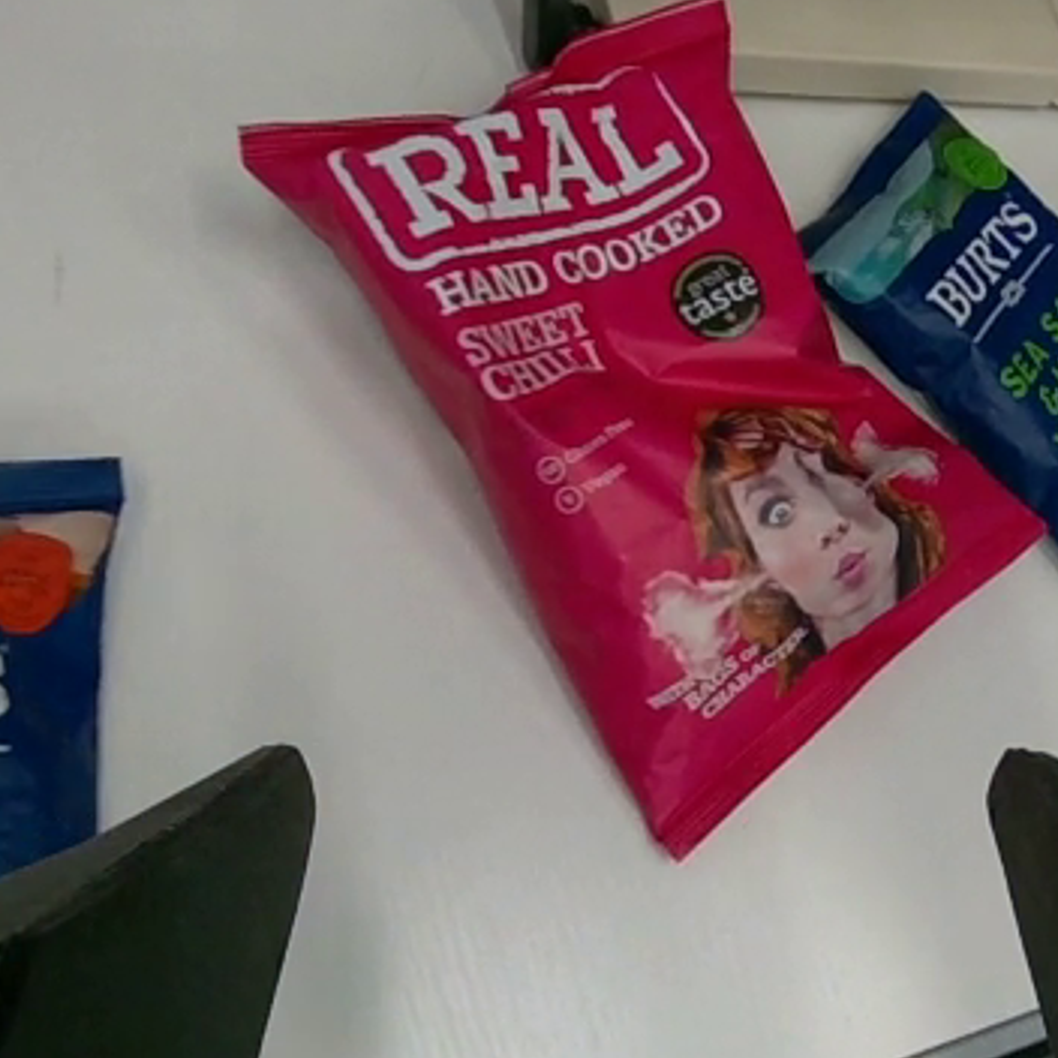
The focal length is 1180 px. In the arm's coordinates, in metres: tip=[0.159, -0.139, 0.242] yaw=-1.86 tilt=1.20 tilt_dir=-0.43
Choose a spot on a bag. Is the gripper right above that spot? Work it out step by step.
Bag: at (734, 527)
Spot straight below the gripper: (406, 918)
Error right in the image ≈ 0.088 m
Error up in the image ≈ 0.123 m
Image right, in the arm's axes = (cos(yaw), sin(yaw)) = (cos(-1.86), sin(-1.86)) = (-0.285, -0.958)
Image up, in the arm's axes = (-sin(yaw), cos(yaw)) = (0.958, -0.285)
Move = error right · image right + error up · image up = 0.088 · (-0.285, -0.958) + 0.123 · (0.958, -0.285) = (0.093, -0.119) m
Goal = tip + move = (0.159, -0.139) + (0.093, -0.119) = (0.252, -0.258) m
Distance to move = √(0.093² + (-0.119)²) = 0.151 m
Lined up (within 0.02 m)? 0.151 ≥ 0.02, so no
